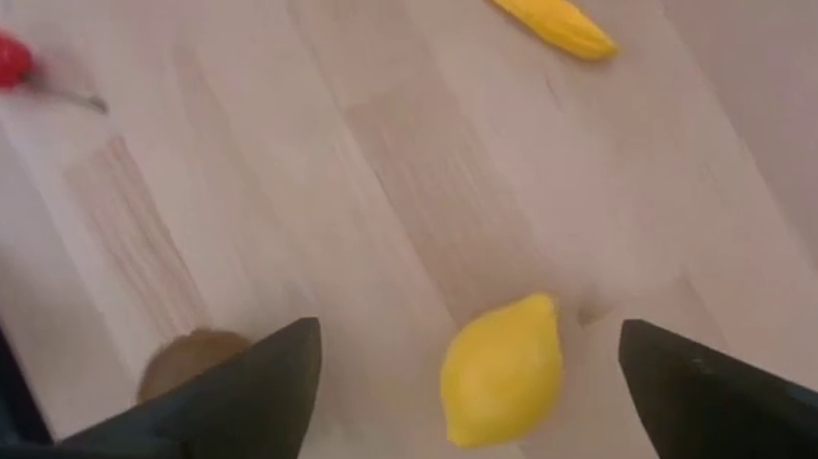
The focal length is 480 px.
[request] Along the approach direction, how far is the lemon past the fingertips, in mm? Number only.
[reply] 49
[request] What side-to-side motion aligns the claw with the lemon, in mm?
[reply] 13 right
